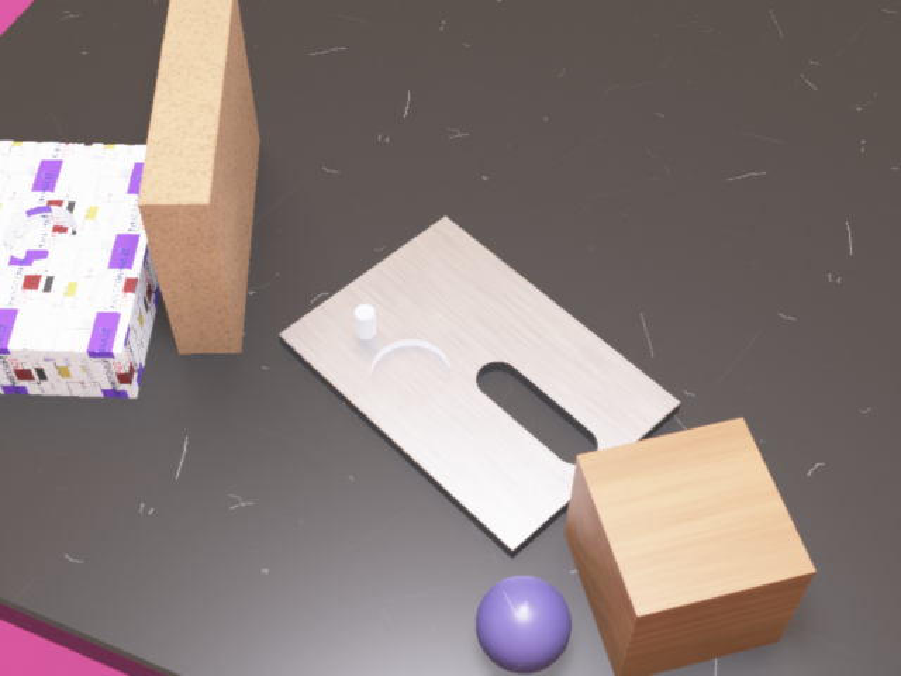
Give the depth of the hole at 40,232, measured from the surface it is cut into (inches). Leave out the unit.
0.6
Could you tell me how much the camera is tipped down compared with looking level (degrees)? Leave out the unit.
54
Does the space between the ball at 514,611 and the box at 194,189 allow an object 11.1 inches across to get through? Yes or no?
No.
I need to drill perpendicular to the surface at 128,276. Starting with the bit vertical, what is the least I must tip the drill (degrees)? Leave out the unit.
1
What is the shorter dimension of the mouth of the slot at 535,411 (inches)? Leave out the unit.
0.9
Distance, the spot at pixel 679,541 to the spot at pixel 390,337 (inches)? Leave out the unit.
8.2
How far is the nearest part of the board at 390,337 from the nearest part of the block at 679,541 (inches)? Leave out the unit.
0.3
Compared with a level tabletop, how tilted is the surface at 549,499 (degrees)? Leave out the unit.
0
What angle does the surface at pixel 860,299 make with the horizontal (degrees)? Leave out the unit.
0
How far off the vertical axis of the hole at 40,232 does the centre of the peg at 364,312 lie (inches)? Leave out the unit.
7.0
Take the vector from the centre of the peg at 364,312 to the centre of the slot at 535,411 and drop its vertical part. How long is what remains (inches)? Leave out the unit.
4.0
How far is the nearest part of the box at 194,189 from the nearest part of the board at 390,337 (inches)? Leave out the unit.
0.8
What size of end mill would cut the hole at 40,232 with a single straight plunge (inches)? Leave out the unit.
1.5
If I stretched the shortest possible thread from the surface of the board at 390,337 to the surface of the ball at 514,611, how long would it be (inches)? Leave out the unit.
0.9
